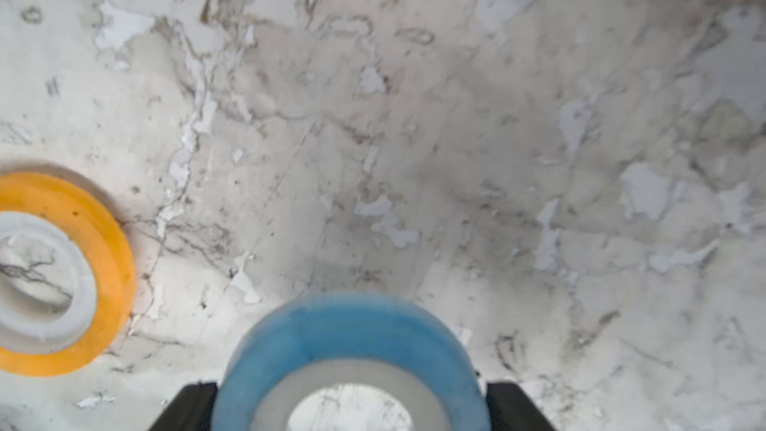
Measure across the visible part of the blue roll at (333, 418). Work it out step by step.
Real span ~ 4.8 cm
Edge pixels: (212, 418), (488, 418)
Apparent span = 488 - 212 = 276 px
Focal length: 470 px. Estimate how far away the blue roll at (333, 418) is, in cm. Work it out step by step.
Depth = focal length * real span / apparent span = 470 * 4.8 / 276 = 8.2 cm
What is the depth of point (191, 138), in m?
0.121
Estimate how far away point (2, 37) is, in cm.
11.5
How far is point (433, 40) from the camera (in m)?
0.114
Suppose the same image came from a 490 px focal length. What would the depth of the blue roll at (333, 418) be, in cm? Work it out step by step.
Depth = focal length * real span / apparent span = 490 * 4.8 / 276 = 8.5 cm
